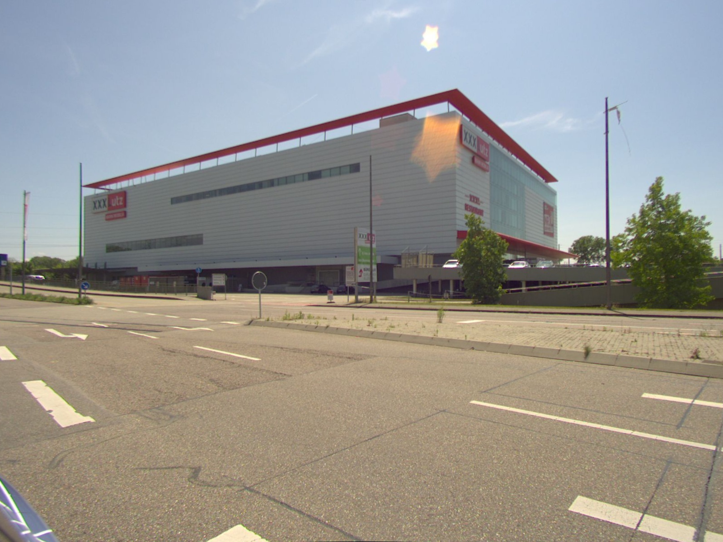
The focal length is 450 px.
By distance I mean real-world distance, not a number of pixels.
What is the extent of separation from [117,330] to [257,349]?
10.4 m

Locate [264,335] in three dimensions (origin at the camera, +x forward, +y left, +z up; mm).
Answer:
(14974, 3215, -2082)

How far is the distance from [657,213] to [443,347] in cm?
2328

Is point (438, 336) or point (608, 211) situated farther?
point (608, 211)

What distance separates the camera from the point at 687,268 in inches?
1021

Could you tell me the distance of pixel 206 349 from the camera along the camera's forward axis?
1183cm

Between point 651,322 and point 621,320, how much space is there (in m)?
1.23

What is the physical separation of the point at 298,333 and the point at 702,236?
23.5 m

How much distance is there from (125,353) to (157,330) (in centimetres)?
732

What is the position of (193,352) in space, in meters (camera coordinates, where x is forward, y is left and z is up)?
(11.05, 4.11, -1.95)

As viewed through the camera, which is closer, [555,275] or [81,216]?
[81,216]

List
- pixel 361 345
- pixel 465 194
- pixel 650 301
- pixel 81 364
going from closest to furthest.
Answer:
pixel 81 364, pixel 361 345, pixel 650 301, pixel 465 194

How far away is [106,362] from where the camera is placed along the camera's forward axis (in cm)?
966

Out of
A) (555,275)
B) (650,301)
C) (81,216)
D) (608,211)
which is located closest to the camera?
(608,211)

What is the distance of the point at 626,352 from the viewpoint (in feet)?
28.6

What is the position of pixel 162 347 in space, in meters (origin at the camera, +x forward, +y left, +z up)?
(12.40, 5.46, -2.03)

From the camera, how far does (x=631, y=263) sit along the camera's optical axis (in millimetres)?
27701

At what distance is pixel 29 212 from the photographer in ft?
159

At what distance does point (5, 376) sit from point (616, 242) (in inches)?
1195

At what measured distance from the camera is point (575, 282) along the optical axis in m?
42.0

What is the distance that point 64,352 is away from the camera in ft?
37.3

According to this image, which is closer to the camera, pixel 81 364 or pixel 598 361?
pixel 598 361

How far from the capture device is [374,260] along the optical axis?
124 ft
